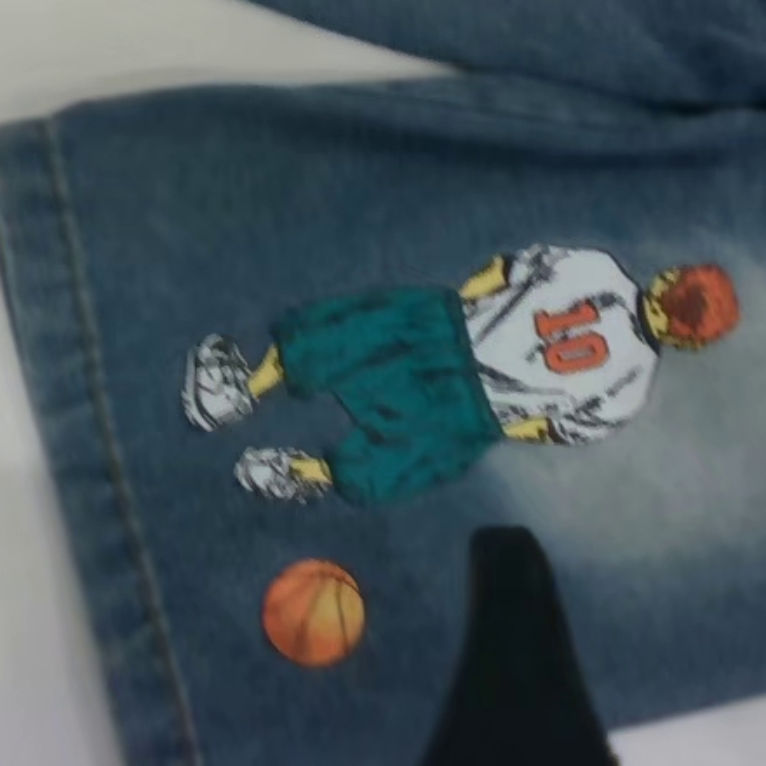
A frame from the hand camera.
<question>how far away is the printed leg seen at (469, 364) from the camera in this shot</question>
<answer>28 cm</answer>
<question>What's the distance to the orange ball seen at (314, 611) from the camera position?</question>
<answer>26 cm</answer>
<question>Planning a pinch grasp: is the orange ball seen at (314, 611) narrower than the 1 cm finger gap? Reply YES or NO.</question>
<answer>NO</answer>
